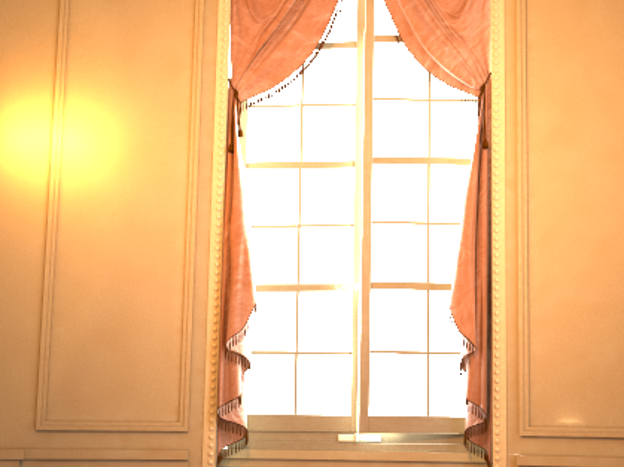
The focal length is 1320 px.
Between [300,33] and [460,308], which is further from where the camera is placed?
[300,33]

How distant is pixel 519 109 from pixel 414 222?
76 cm

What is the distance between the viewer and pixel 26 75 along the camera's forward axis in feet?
21.0

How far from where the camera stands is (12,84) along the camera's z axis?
637 cm

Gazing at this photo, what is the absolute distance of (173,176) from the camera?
255 inches

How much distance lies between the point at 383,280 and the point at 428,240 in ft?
0.97

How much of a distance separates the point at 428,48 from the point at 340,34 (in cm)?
57

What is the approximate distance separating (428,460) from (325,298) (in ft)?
3.07

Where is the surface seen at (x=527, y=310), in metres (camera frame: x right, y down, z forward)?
(0.99, 0.35, 6.05)

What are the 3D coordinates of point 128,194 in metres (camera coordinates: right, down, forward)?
(-0.88, -0.19, 6.43)

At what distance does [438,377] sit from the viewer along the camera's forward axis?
6.36 metres

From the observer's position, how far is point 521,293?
606cm

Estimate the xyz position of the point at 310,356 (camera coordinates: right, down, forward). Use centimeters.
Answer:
(0, 60, 655)

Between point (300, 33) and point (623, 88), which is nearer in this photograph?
point (623, 88)

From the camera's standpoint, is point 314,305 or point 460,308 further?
point 314,305

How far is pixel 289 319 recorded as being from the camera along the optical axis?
6591 millimetres

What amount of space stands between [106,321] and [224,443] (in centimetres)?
80

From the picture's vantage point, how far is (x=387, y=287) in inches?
253

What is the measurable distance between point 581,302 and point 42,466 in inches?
101

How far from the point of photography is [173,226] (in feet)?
21.1

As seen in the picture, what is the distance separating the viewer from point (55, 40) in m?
6.46
